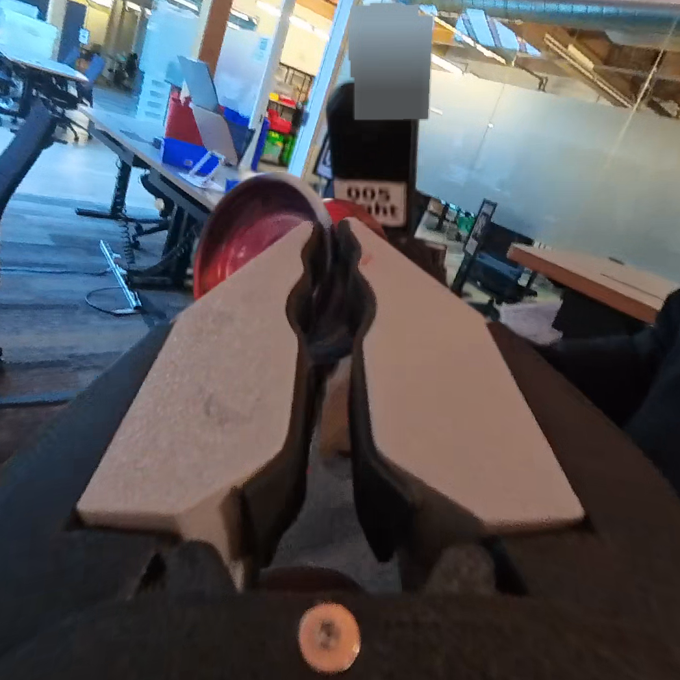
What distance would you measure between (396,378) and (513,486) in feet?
0.076

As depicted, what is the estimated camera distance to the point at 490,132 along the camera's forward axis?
365.1 centimetres

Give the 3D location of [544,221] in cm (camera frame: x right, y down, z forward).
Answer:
(137.7, -82.1, 343.5)

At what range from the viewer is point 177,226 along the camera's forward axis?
10.153 feet

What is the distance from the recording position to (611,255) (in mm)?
3142

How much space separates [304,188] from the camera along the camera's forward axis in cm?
13.8

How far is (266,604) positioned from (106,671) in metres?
0.015

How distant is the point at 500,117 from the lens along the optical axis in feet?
11.776

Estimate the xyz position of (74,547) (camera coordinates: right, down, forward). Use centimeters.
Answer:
(-3.1, 2.3, 6.4)

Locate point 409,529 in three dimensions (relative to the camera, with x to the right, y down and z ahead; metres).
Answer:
(0.010, 0.025, 0.075)

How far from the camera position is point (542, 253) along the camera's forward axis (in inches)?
46.18

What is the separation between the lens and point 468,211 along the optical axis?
152.87 inches

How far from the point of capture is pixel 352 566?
68.45 inches

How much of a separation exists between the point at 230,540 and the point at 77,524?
1.9 cm

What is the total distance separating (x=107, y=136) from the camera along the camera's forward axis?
3134 mm
